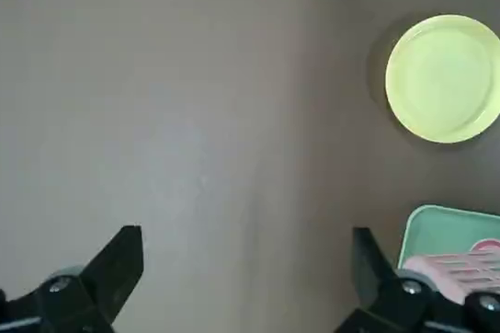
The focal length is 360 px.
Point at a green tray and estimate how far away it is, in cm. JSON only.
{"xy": [437, 231], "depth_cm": 54.6}
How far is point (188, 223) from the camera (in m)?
0.541
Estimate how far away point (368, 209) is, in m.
0.545
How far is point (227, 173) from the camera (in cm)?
53.8
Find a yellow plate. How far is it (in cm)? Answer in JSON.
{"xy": [448, 68], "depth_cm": 53.0}
